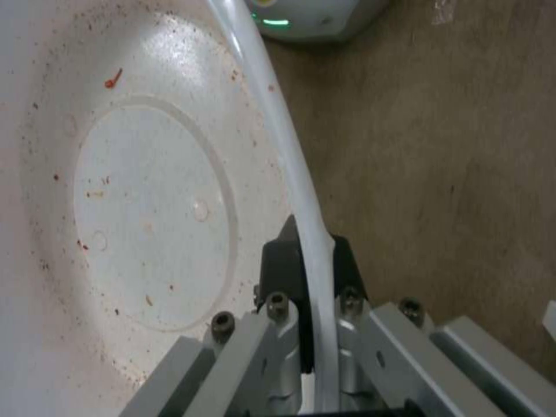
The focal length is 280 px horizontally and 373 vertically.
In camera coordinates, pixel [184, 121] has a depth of 16 cm.
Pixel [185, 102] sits 16 cm from the camera.
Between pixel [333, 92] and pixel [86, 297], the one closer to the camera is pixel [86, 297].
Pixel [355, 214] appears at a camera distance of 78 cm.
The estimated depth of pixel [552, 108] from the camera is 61 cm.
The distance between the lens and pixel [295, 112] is 82 cm.
